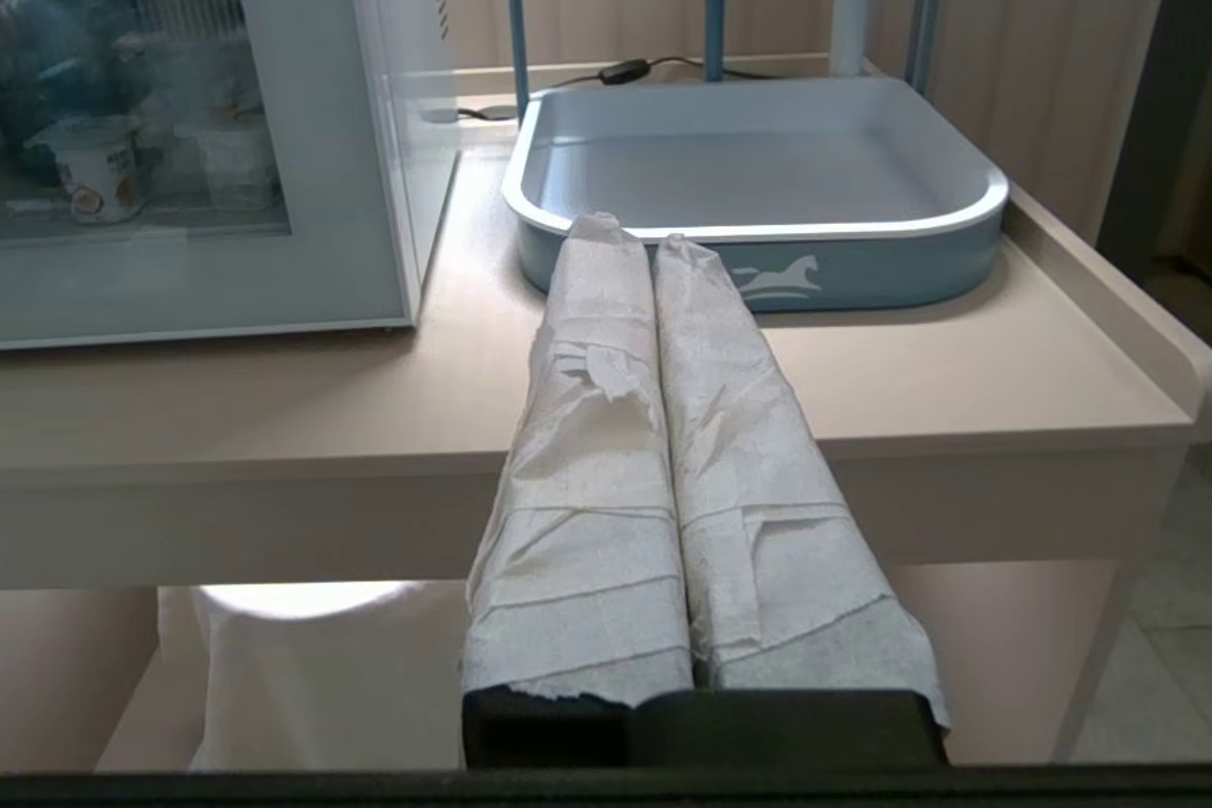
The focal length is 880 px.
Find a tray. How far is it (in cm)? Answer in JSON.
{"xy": [812, 175], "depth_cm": 75.0}
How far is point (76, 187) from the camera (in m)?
0.559
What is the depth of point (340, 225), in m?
0.510
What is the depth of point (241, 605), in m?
0.698
